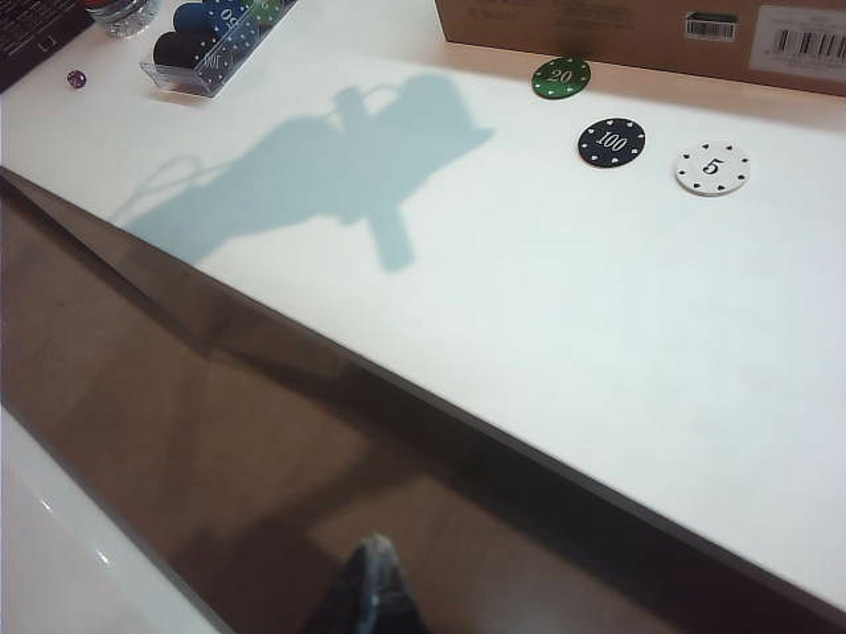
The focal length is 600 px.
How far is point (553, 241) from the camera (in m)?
0.338
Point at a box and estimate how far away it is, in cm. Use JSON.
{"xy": [788, 45], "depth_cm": 32.9}
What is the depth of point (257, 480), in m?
1.074
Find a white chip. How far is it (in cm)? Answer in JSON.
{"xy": [711, 168], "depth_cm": 33.2}
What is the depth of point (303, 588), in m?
0.949
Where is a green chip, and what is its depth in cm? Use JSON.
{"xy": [562, 75], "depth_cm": 40.4}
